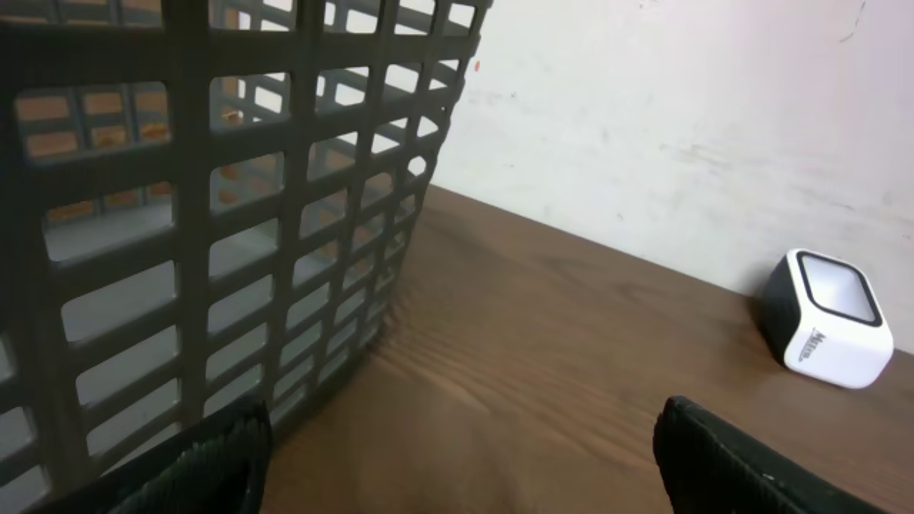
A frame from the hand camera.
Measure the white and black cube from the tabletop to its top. approx. 8.5 centimetres
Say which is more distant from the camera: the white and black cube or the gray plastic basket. the white and black cube
